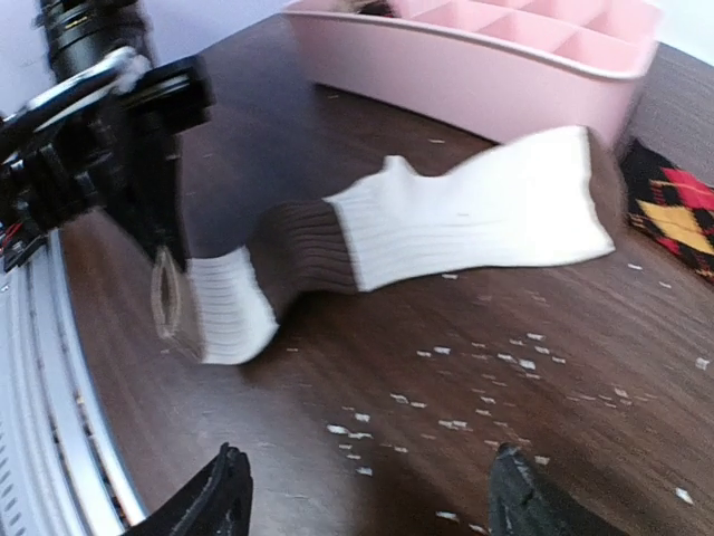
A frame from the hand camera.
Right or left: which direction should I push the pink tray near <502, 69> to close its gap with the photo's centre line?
left

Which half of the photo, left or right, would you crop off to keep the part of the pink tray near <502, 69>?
left

